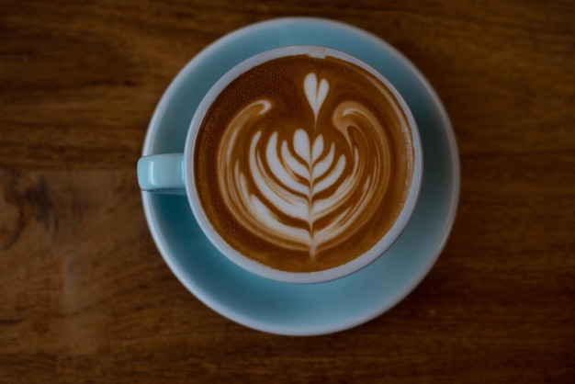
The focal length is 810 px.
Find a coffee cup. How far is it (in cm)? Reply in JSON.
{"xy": [298, 163], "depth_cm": 36.4}
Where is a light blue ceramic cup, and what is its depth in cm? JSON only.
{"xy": [185, 183], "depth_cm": 35.9}
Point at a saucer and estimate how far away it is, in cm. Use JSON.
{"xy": [285, 296], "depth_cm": 39.1}
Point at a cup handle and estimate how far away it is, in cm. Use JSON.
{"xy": [162, 174], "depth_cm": 35.6}
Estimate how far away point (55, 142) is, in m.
0.41
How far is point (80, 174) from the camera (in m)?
0.41
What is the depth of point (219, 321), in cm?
40.5
